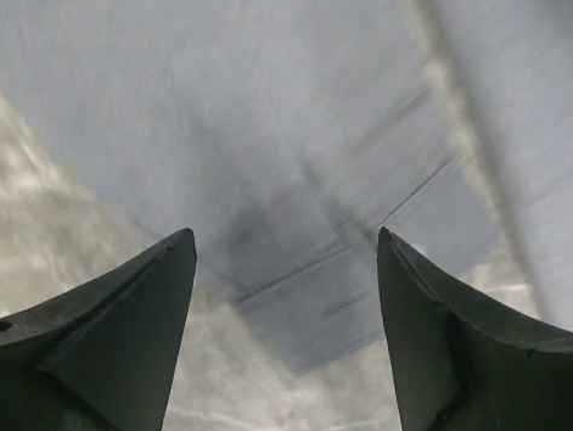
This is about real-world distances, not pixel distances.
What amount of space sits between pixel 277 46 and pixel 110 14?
5.8 centimetres

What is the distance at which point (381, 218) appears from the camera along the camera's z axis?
0.20 m

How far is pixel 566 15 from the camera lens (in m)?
0.17

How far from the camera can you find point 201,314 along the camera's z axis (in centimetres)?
21.3

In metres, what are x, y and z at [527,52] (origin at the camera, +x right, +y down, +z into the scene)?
(0.095, -0.064, 0.180)

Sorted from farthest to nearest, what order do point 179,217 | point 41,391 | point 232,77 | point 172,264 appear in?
point 179,217 > point 232,77 > point 172,264 > point 41,391

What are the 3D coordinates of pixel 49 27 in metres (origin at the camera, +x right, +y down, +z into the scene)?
(-0.080, -0.063, 0.157)

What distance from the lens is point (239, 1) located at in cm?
16.2

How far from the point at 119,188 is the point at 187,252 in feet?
0.19

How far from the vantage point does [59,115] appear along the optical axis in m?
0.17

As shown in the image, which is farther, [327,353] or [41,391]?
[327,353]

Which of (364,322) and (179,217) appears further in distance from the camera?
(364,322)

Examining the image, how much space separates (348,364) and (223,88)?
0.475ft

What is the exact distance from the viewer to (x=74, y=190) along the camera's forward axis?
0.597 feet

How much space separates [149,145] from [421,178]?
0.364 ft

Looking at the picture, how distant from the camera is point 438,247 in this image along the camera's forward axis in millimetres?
216

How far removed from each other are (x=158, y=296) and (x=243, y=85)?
9.0 cm

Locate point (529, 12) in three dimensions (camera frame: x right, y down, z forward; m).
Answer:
(0.092, -0.077, 0.173)

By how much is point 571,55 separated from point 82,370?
0.658 feet

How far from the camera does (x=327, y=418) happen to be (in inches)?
9.83

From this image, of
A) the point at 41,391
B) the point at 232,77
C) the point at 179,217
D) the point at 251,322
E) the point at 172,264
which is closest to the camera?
the point at 41,391

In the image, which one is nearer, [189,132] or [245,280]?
[189,132]

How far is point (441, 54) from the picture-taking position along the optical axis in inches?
6.96
